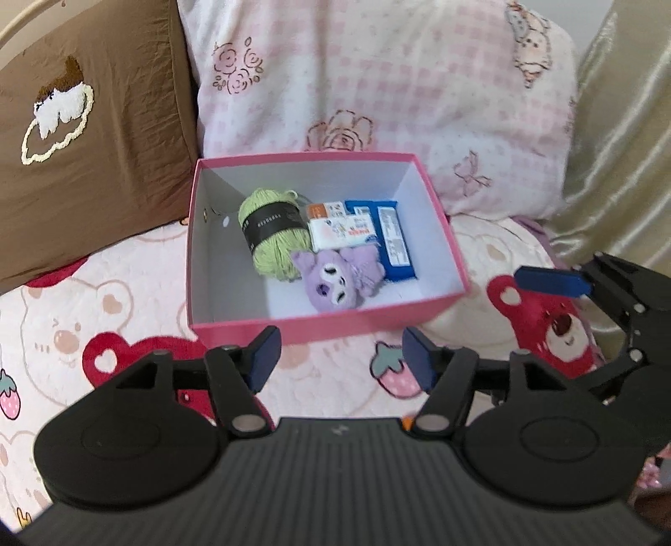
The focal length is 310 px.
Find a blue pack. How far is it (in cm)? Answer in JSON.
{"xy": [394, 256], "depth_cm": 42.5}
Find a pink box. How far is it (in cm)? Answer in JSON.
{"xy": [231, 302], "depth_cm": 37.4}
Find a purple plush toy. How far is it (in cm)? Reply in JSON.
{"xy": [334, 277], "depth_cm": 35.7}
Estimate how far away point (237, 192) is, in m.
0.40
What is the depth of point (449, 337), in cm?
39.5
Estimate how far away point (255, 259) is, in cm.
36.4
